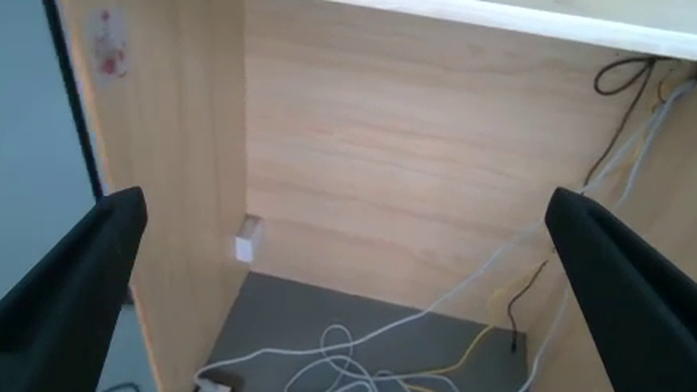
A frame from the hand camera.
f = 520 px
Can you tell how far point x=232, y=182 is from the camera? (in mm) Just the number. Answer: 1140
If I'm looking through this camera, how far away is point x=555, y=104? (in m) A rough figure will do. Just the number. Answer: 1.04
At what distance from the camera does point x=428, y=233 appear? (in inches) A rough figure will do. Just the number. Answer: 50
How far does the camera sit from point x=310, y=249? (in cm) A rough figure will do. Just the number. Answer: 138
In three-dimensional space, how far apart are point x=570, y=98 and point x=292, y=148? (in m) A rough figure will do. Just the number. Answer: 0.57
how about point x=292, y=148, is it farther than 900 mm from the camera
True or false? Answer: true
